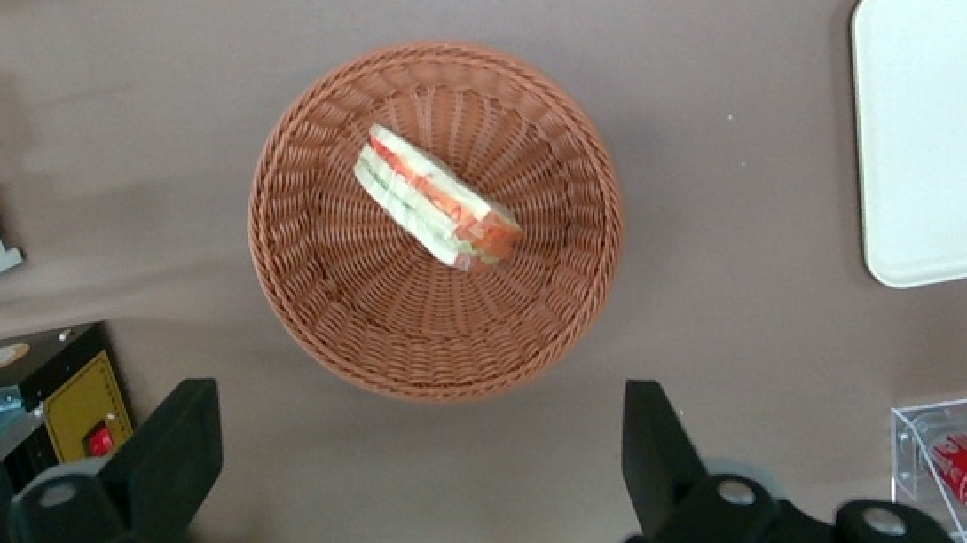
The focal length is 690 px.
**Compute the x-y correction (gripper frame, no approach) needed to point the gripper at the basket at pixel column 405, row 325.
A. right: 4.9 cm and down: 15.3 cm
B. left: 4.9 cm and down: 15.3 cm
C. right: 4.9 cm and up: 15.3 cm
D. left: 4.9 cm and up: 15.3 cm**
B

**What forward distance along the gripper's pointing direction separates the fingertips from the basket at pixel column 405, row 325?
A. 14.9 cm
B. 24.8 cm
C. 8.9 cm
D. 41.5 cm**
D

